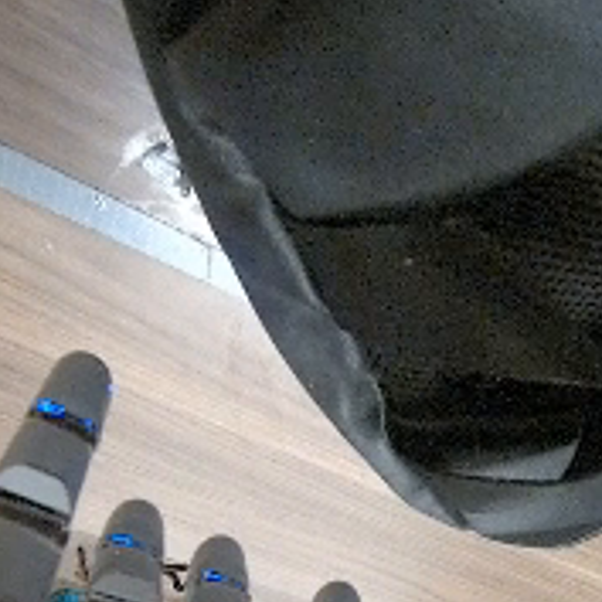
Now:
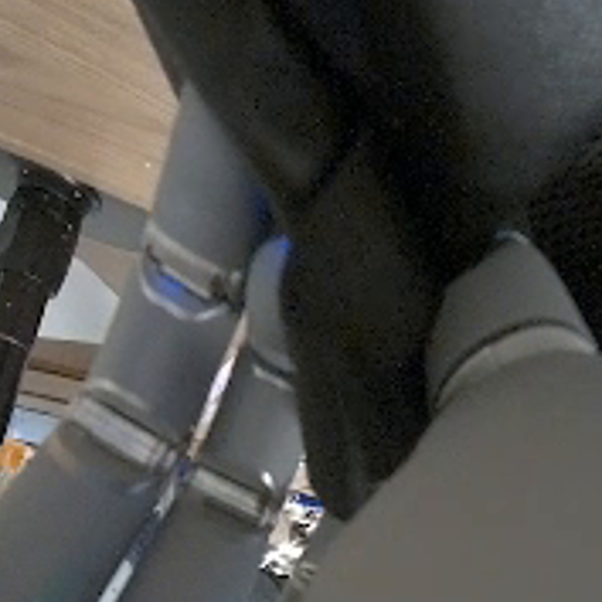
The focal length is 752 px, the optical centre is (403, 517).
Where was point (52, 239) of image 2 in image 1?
out of view
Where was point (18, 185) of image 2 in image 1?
out of view
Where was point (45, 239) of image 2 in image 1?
out of view
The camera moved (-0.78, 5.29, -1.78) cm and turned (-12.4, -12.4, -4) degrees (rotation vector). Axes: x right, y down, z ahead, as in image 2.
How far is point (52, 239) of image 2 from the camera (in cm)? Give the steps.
In image 1: out of view, so can't triangulate
Estimated depth ≈ 52.6 cm
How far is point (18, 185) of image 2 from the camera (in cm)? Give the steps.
In image 1: out of view, so can't triangulate
Estimated depth ≈ 52.6 cm
